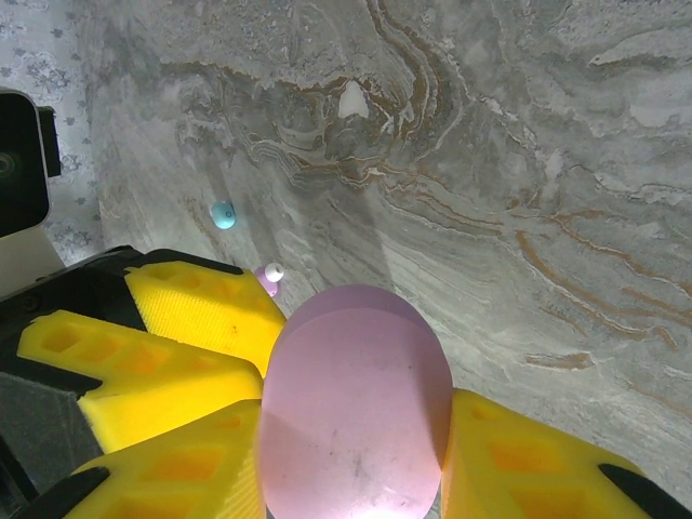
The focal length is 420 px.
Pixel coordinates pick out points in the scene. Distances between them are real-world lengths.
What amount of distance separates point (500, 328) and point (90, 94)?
0.603 metres

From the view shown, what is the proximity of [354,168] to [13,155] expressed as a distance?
13.9 cm

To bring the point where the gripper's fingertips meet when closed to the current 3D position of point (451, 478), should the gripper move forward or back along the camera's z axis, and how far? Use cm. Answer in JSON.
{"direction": "back", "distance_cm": 2.0}

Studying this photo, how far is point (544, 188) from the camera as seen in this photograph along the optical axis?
5.87 inches

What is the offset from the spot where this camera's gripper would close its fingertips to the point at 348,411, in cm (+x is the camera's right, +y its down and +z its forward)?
(-0.1, -0.7, -1.4)

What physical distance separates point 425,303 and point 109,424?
0.138m

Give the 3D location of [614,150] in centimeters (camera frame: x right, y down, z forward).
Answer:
(8.4, -3.4, 13.1)

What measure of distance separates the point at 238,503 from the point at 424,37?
6.97 inches

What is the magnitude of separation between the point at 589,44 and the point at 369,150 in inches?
3.98

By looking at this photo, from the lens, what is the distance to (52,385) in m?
0.093

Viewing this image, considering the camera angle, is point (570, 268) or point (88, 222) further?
point (88, 222)

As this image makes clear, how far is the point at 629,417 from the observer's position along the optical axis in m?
0.141

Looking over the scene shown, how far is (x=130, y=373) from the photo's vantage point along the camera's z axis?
100mm

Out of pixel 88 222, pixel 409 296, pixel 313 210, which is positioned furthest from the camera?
pixel 88 222

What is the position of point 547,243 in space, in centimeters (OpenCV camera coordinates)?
(7.2, -0.6, 15.2)

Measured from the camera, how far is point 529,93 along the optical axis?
14.7 cm

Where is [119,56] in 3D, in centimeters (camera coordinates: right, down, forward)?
(-24.2, -21.6, 44.3)

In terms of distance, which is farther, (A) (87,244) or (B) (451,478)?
(A) (87,244)

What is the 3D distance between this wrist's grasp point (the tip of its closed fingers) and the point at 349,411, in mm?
15

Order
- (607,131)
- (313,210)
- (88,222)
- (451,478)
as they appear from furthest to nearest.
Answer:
(88,222), (313,210), (607,131), (451,478)

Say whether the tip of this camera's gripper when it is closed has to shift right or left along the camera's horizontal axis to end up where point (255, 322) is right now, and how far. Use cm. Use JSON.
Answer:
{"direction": "left", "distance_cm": 2.9}

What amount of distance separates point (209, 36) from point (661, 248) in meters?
0.305

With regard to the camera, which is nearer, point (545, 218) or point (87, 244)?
point (545, 218)

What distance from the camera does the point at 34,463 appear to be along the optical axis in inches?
4.10

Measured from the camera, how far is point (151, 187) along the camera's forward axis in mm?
436

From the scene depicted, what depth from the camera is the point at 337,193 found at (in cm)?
22.9

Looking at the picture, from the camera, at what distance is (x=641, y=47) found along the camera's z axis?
12.2 cm
